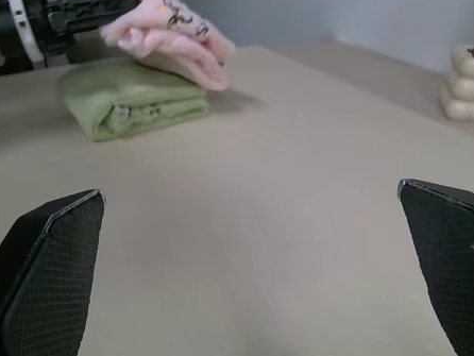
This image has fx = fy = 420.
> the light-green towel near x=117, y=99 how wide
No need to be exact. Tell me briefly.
About 14 cm, judging by the image.
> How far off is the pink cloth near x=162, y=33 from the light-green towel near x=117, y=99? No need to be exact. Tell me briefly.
~8 cm
